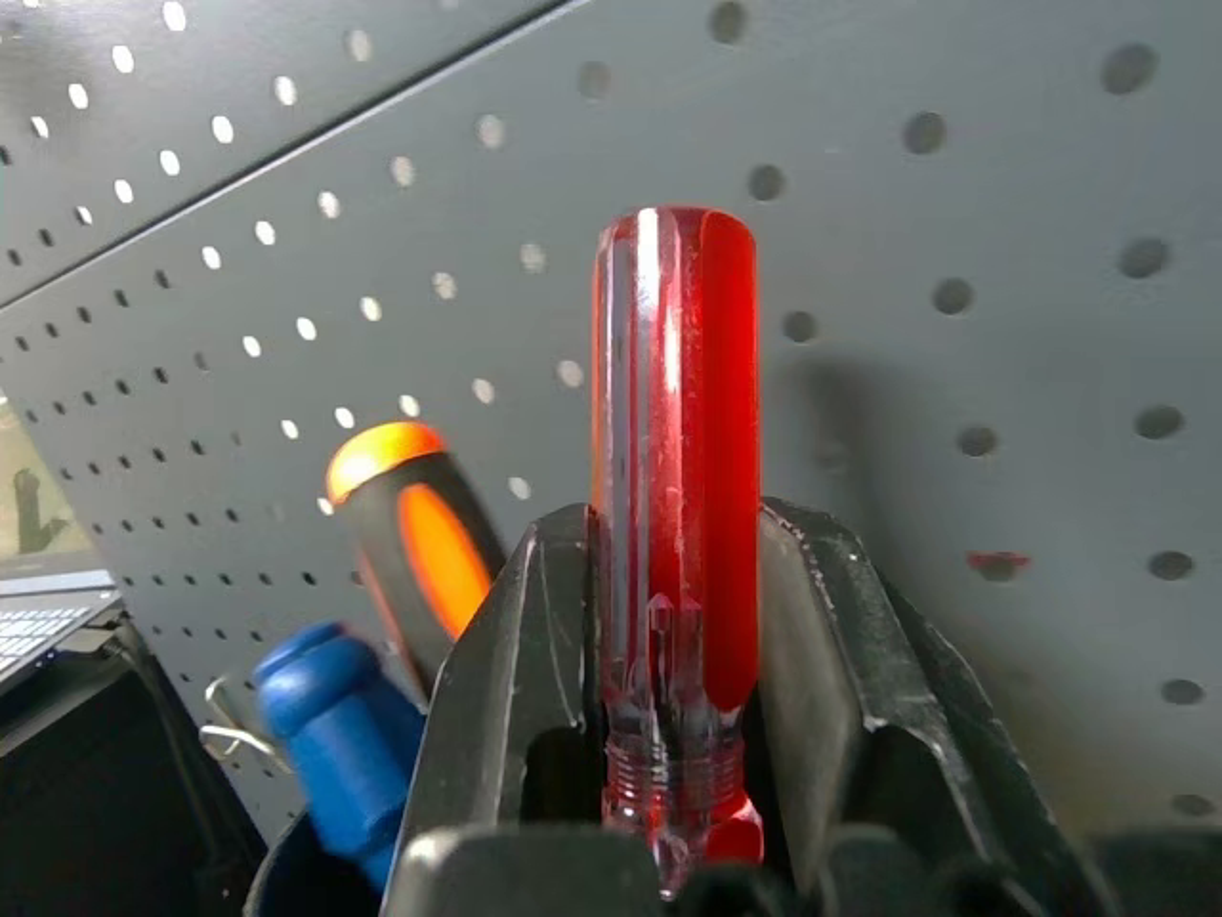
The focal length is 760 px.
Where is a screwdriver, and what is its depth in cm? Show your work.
Location: (430, 558)
Edges: (366, 580), (487, 519)
Apparent span = √((487 - 366)² + (580 - 519)²) = 136 px
Real span ≈ 2.3 cm
Distance from the camera = focal length · real span / apparent span = 760 · 2.3 / 136 = 12.9 cm
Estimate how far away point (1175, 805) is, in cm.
13.6
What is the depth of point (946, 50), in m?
0.105
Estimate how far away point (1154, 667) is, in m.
0.127
